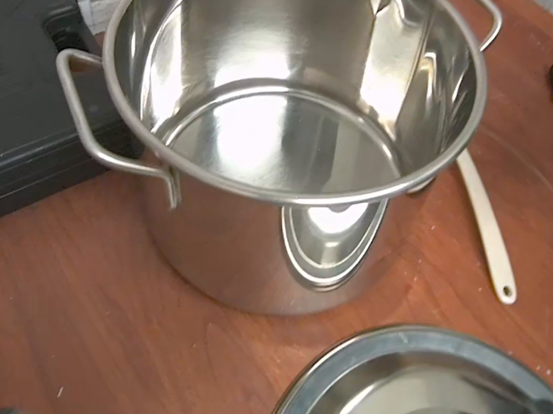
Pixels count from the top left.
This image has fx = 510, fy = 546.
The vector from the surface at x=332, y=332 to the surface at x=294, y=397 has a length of 5.4 centimeters.
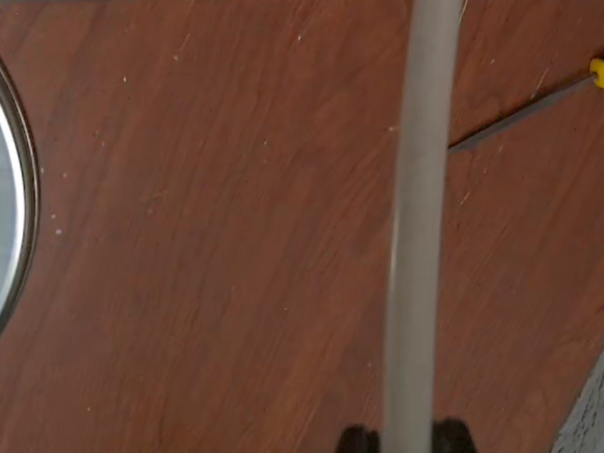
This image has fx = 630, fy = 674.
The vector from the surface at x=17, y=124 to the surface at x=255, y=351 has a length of 16.9 centimeters.
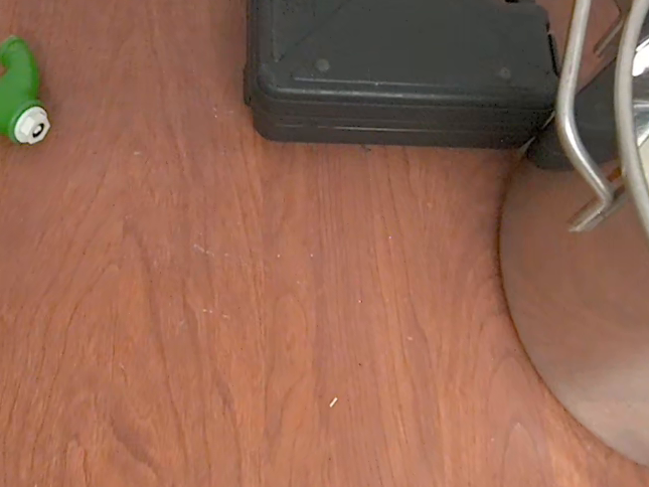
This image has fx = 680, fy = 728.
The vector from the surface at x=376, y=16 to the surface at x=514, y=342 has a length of 20.4 centimeters.
